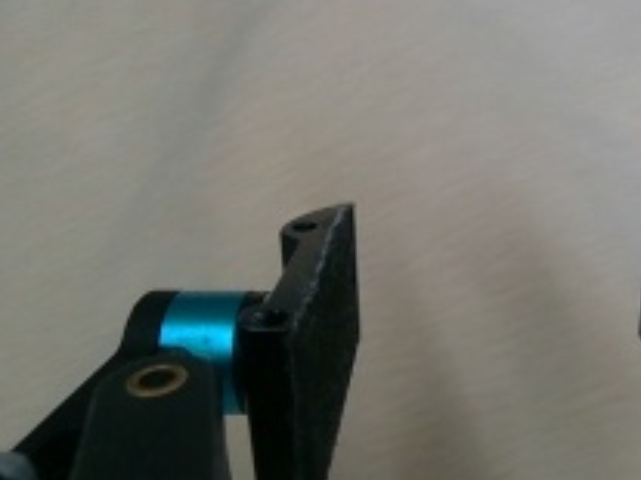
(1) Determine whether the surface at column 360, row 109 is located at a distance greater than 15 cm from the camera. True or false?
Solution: true
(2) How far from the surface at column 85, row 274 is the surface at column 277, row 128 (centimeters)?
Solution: 6.7 cm
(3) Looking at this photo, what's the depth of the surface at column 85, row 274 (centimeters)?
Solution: 19.2 cm
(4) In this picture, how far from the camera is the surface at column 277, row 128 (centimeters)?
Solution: 20.8 cm
